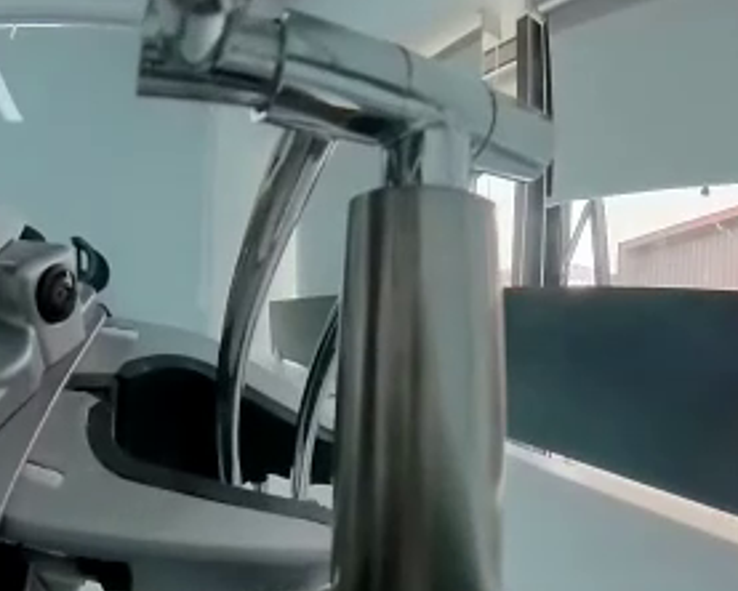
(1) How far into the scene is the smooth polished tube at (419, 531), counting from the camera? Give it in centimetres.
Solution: About 5.5 cm
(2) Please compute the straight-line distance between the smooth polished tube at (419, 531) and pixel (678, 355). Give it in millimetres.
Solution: About 457 mm
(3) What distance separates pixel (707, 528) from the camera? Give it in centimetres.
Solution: About 29.3 cm
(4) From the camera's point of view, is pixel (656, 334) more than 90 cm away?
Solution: No
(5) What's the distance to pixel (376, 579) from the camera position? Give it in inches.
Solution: About 2.1 in
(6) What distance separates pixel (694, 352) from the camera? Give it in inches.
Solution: About 13.9 in
